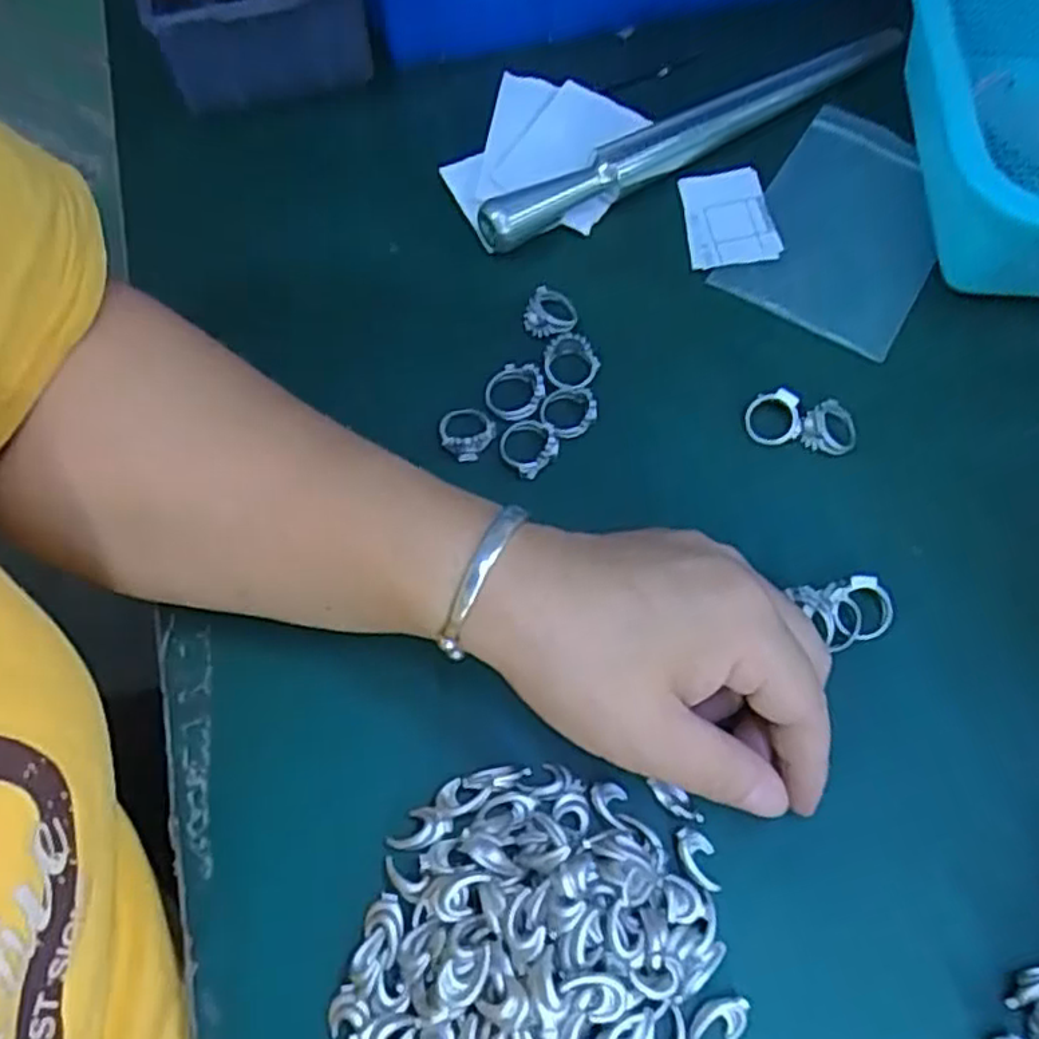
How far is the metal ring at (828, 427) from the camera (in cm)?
32.1
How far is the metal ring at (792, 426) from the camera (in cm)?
32.2
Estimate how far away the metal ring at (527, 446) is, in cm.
32.0
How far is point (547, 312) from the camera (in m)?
0.339
